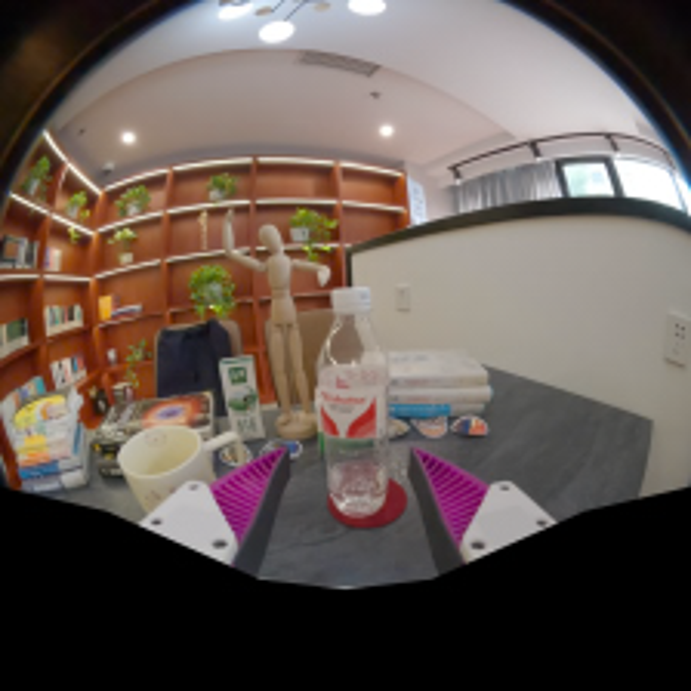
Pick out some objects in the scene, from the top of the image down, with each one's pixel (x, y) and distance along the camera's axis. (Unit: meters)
green potted plant: [220, 186], 1.834 m
green potted plant: [313, 229], 2.161 m
wooden mannequin figure: [279, 266], 0.364 m
green potted plant: [211, 285], 1.945 m
white wall socket: [402, 294], 0.995 m
chair: [316, 325], 1.056 m
green potted plant: [140, 353], 1.875 m
clear plastic bottle: [353, 368], 0.201 m
green white box: [235, 374], 0.371 m
white mug: [155, 461], 0.195 m
red round coaster: [396, 501], 0.254 m

